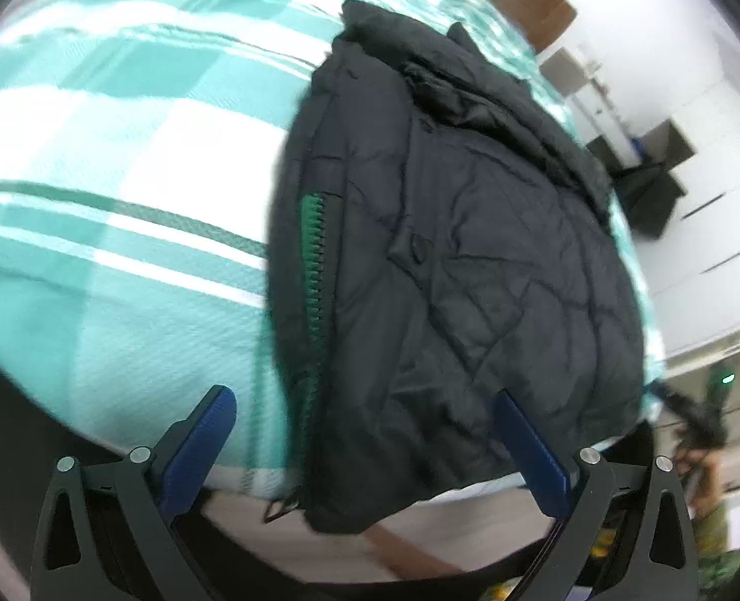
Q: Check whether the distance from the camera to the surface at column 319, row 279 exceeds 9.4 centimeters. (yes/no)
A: Yes
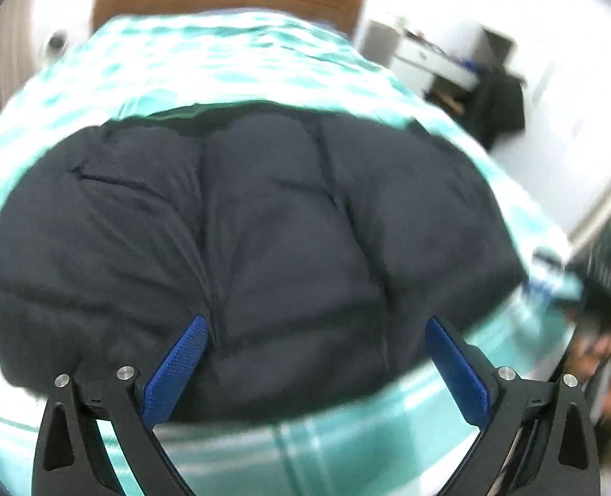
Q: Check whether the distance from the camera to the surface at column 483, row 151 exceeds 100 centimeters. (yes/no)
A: No
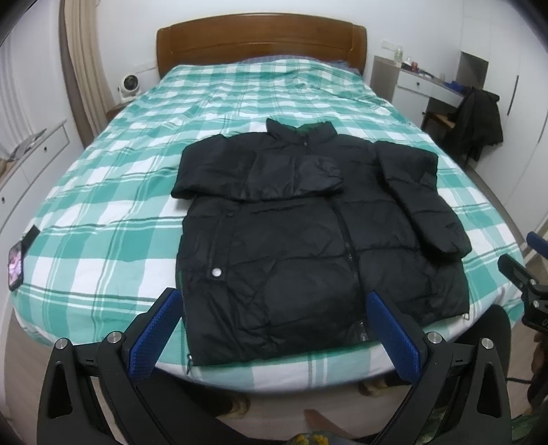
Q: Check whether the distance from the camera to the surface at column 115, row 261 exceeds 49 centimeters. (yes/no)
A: No
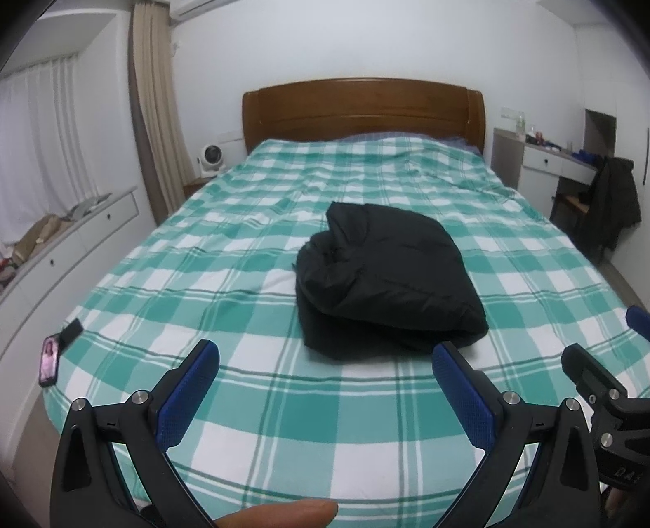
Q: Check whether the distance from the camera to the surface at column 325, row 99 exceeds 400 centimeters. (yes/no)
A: No
